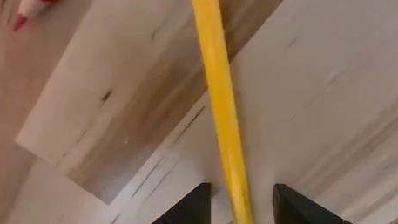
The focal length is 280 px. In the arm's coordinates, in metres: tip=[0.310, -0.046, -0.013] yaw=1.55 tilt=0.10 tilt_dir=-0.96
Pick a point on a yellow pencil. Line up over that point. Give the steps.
Yellow pencil: at (221, 120)
Where the gripper would land: (247, 198)
Gap right in the image ~ -0.010 m
Gap up in the image ~ 0.033 m
Image right, in the arm's axes = (cos(yaw), sin(yaw)) = (cos(1.55), sin(1.55)) = (0.021, 1.000)
Image up, in the arm's axes = (-sin(yaw), cos(yaw)) = (-1.000, 0.021)
Move = gap right * image right + gap up * image up = -0.010 * (0.021, 1.000) + 0.033 * (-1.000, 0.021) = (-0.033, -0.009) m
Goal = tip + move = (0.310, -0.046) + (-0.033, -0.009) = (0.277, -0.055) m
Distance to move = sqrt((-0.033)**2 + (-0.009)**2) = 0.034 m
Lined up before the move (within 0.02 m)? 0.034 >= 0.02, so no
